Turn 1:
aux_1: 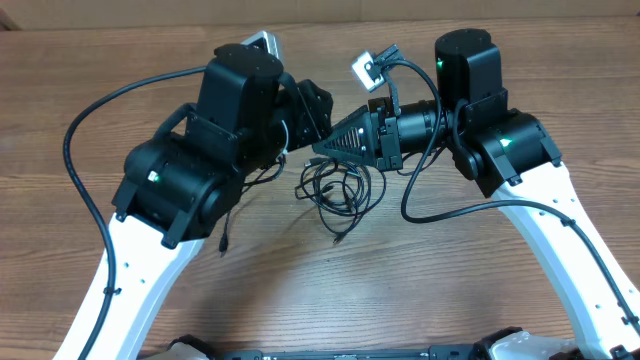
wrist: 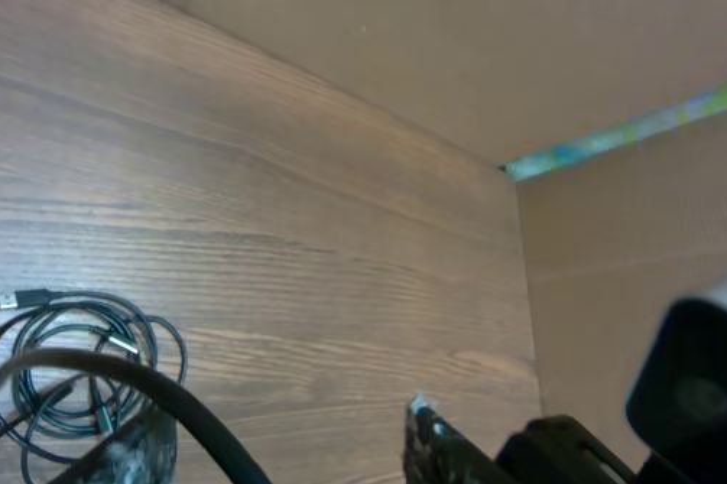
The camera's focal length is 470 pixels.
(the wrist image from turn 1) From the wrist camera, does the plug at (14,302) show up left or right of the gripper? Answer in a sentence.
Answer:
The lateral correction needed for the plug at (14,302) is to the left.
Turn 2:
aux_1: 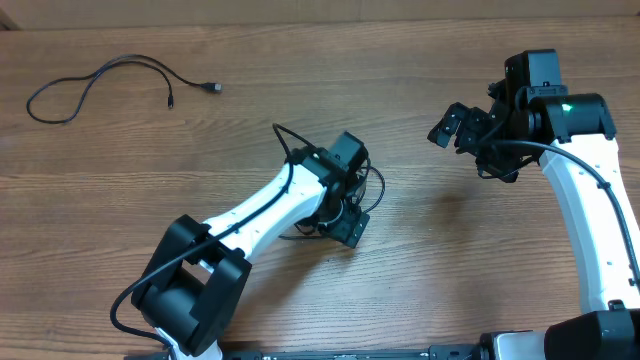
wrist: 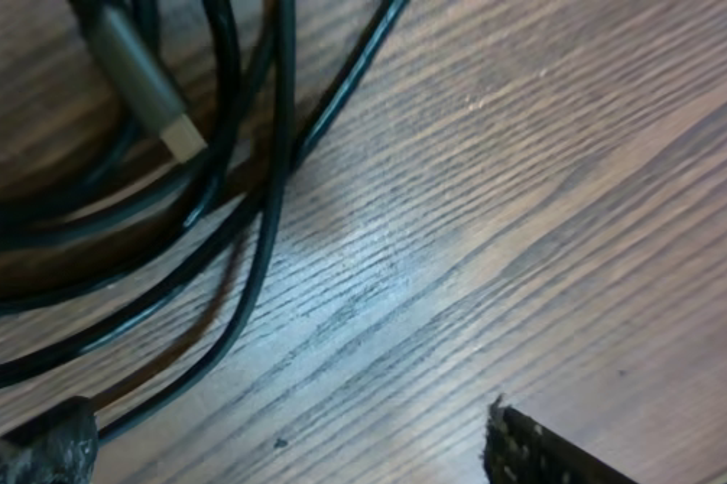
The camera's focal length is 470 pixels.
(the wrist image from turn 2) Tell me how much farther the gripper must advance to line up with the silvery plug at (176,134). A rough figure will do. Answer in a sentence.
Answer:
Projected onto the approach axis, the distance from the fingertips to the silvery plug at (176,134) comes to 0.02 m.
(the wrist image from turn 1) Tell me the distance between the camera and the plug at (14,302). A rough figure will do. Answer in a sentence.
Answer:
From the look of it, the plug at (14,302) is 0.40 m from the camera.
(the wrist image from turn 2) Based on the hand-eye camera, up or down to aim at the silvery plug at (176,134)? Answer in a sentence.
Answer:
For the jaws to point directly at the silvery plug at (176,134), the camera frame direction is up.
